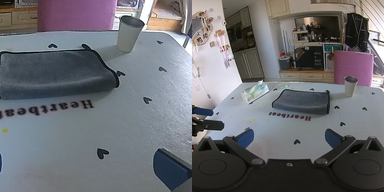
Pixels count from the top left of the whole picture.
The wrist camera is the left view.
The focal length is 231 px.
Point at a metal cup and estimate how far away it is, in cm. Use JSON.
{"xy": [129, 33], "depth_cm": 68.3}
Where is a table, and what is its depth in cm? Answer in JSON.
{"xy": [47, 143], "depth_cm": 44.1}
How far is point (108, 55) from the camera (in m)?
0.709
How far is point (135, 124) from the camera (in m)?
0.508
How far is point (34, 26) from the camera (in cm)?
224.8
